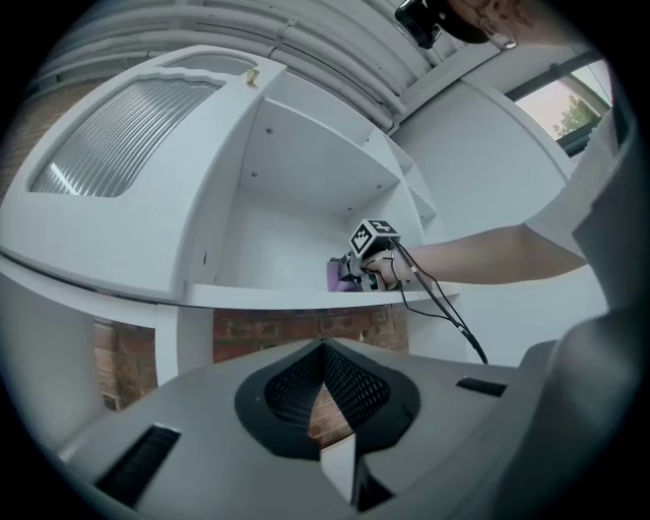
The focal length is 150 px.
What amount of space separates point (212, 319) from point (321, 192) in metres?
0.440

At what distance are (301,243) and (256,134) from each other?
286 millimetres

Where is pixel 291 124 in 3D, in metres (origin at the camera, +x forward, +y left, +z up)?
(0.234, 0.064, 0.260)

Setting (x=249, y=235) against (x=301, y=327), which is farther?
(x=301, y=327)

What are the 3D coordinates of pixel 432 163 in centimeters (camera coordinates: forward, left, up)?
(83.5, -74.1, 67.4)

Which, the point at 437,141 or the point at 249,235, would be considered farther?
the point at 437,141

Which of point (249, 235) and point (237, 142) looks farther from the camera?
point (249, 235)

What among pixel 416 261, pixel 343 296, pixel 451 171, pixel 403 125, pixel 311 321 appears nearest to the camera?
pixel 343 296

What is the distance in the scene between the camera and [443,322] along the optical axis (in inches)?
18.83

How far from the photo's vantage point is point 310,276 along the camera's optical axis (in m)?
0.416

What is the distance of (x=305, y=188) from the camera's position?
404mm

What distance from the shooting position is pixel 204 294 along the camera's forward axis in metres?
0.088

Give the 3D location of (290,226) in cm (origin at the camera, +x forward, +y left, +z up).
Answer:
(42.6, 9.8, 9.4)

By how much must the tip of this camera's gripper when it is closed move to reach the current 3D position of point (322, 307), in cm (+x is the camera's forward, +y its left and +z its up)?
(2.5, 1.1, 1.0)

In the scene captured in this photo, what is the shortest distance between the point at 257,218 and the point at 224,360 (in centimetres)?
36.8

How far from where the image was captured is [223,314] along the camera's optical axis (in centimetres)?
32.9

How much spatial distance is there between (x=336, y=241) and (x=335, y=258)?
0.229 feet

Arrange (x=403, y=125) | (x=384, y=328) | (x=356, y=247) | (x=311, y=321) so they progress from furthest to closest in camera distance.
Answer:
(x=403, y=125) → (x=384, y=328) → (x=311, y=321) → (x=356, y=247)

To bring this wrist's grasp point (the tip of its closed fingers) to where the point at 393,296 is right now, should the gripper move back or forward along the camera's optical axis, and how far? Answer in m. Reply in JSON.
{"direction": "forward", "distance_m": 0.090}

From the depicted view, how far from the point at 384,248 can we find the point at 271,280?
0.270 metres

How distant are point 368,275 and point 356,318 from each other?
31.3cm

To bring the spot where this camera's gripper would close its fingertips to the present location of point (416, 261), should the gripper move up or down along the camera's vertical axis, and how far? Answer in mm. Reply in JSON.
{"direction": "up", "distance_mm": 50}

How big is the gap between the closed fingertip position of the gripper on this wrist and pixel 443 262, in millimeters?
227

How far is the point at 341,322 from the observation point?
519 millimetres

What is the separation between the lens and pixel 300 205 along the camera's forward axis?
0.461m

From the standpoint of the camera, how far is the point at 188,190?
81mm

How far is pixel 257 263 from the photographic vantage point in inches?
13.68
